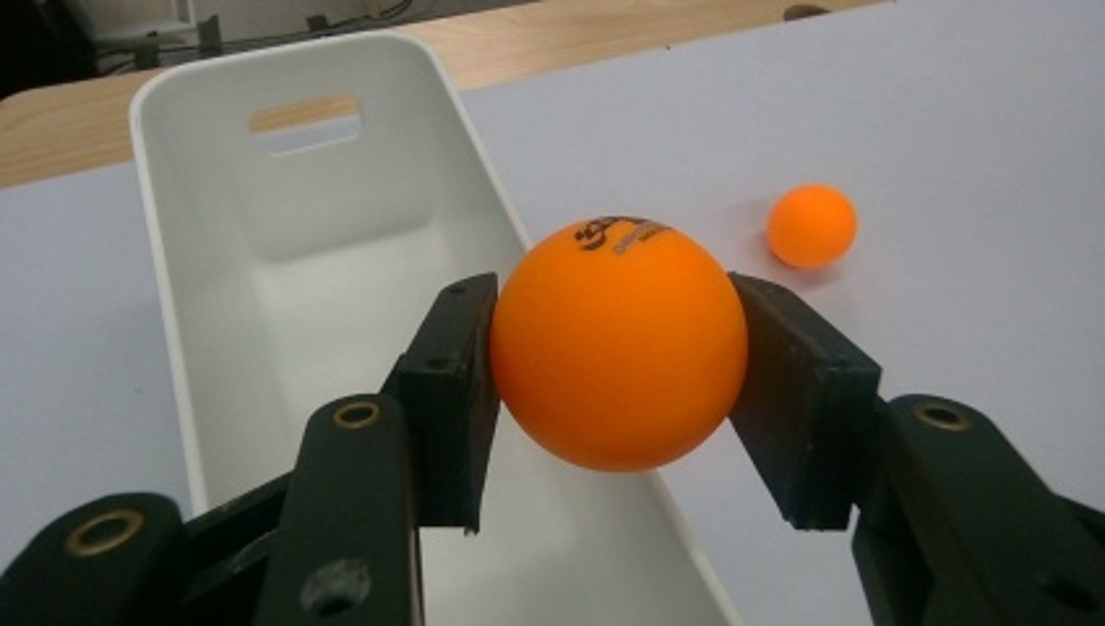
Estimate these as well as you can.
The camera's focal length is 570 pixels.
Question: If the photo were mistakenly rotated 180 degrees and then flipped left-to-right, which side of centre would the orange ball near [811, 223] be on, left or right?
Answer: Right.

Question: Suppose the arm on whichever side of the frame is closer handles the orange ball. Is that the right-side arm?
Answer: Yes.

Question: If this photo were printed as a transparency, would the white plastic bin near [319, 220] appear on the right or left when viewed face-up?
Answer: Left.

